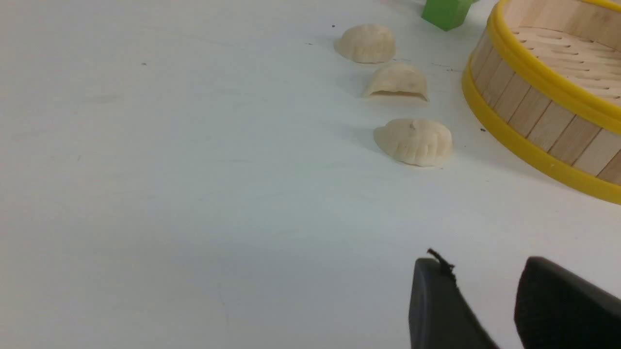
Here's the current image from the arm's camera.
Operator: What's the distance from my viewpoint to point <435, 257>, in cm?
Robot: 25 centimeters.
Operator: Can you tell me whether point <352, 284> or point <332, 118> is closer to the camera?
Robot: Point <352, 284>.
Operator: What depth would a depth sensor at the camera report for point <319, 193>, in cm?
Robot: 27 centimeters.
